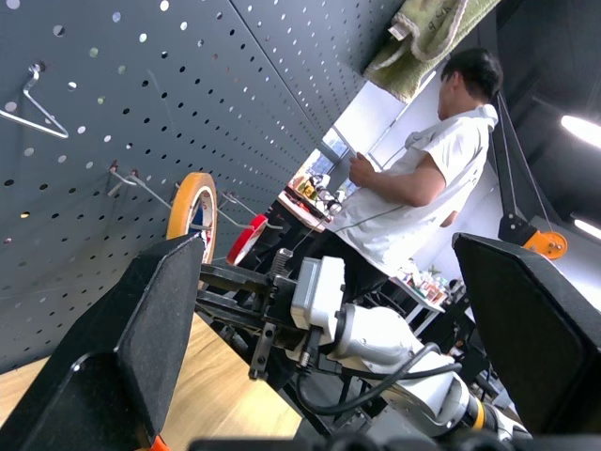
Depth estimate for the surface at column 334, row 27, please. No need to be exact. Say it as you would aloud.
nineteen inches
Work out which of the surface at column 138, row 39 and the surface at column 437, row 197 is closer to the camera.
the surface at column 138, row 39
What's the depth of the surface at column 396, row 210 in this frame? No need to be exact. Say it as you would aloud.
forty-one inches
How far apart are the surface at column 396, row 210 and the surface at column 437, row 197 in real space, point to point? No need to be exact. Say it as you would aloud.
five inches
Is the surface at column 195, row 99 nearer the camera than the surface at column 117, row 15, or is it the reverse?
the surface at column 117, row 15
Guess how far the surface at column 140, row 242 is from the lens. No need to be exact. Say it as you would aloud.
seventeen inches
